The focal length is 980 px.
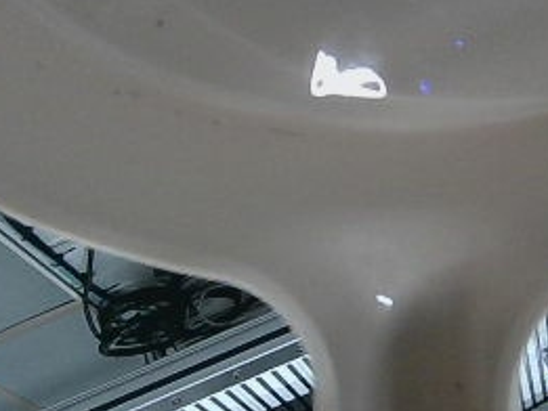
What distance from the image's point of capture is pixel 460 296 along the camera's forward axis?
0.479 ft

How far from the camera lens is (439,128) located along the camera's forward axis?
18.6 cm

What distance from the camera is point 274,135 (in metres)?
0.183

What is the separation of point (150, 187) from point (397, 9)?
0.066m

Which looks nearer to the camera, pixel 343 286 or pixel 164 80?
pixel 343 286

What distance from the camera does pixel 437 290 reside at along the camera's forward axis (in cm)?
14.7

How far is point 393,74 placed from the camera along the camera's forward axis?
0.195m

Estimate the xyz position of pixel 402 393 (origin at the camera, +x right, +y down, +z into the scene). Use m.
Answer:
(0.019, 0.028, 0.141)

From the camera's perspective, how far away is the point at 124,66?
0.624 feet

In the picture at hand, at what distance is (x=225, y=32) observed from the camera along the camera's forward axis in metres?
0.197

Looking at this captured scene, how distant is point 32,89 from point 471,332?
0.278 ft

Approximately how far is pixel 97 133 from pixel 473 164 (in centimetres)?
6.6

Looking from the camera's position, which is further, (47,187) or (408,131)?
(408,131)

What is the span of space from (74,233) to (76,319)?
91.62 inches

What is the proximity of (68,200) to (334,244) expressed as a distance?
0.138 feet

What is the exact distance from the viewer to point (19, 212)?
0.150 meters

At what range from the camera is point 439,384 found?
5.54 inches

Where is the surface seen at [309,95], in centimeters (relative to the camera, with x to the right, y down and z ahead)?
(0.7, -2.2, 19.5)

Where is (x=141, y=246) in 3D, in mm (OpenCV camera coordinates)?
(-20, 6, 149)

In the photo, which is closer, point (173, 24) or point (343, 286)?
point (343, 286)
